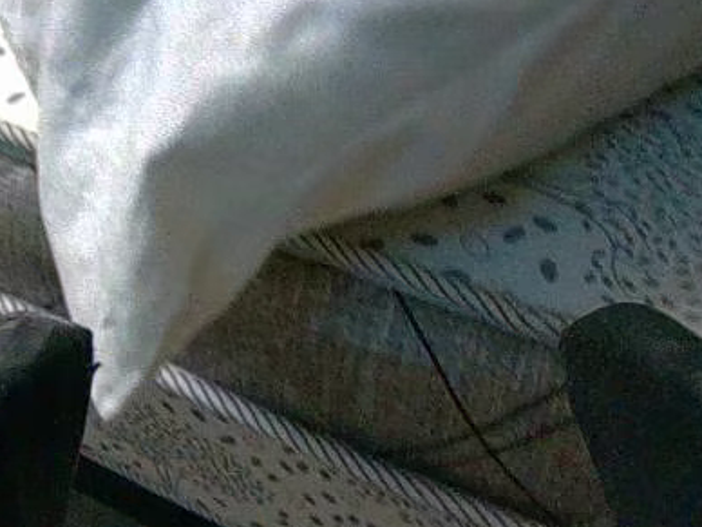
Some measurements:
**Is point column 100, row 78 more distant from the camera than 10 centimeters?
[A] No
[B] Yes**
B

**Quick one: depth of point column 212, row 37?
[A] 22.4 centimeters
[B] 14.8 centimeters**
B

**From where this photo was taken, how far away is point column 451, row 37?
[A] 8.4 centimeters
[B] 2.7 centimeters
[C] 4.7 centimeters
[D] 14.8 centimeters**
D

